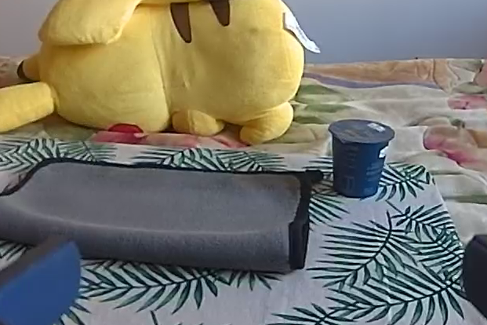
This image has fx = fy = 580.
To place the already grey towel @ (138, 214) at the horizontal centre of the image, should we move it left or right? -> right
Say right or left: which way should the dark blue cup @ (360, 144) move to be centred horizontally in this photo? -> left
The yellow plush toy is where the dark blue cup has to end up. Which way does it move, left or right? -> left
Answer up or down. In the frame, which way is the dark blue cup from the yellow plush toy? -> down
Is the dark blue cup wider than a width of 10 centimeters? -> no
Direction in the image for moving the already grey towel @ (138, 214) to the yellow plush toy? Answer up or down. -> up
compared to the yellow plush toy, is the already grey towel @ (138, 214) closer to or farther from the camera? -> closer
